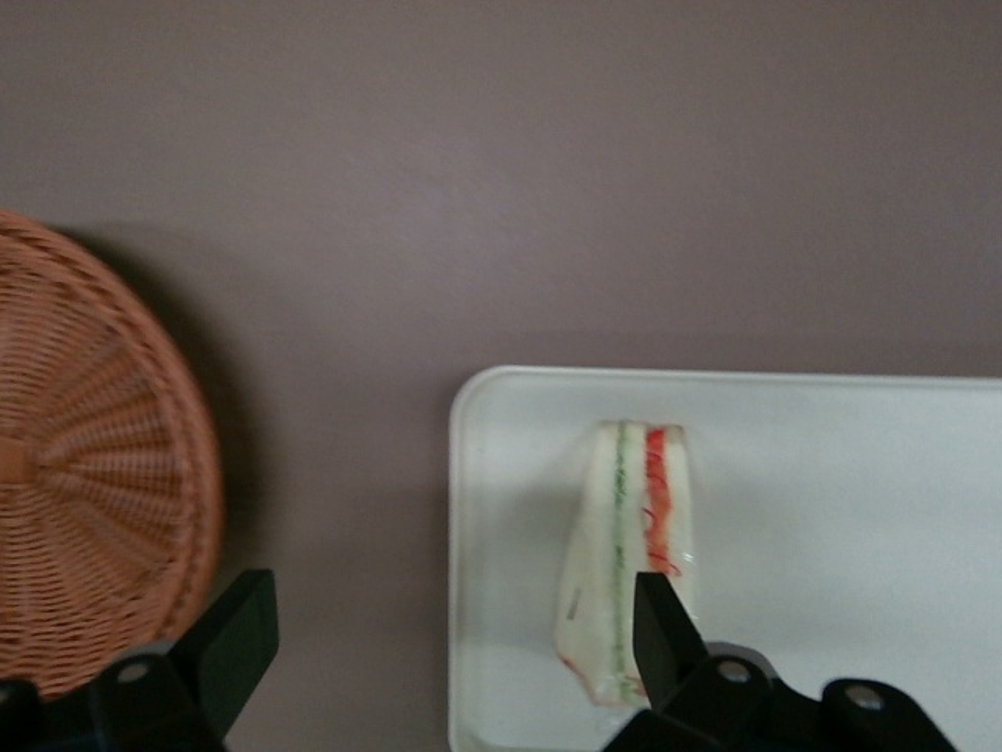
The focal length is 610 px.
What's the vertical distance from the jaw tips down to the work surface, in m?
0.196

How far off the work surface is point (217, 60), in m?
0.000

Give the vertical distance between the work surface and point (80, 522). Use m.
0.015

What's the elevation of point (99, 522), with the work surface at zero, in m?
0.016

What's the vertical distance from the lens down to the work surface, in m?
0.350

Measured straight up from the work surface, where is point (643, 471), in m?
0.025

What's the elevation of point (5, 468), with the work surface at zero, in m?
0.019

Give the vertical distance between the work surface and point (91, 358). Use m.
0.017

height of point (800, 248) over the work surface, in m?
0.000

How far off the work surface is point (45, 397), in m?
0.016

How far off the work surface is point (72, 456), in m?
0.017

